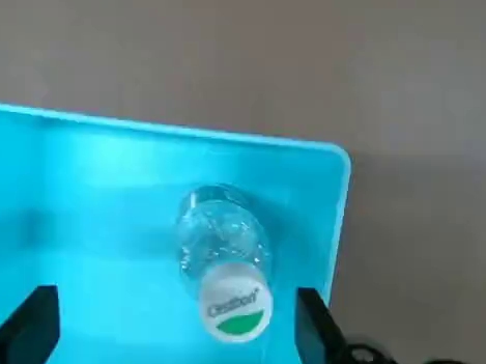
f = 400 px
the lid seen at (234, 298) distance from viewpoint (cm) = 17.2
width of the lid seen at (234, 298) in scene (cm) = 3.1
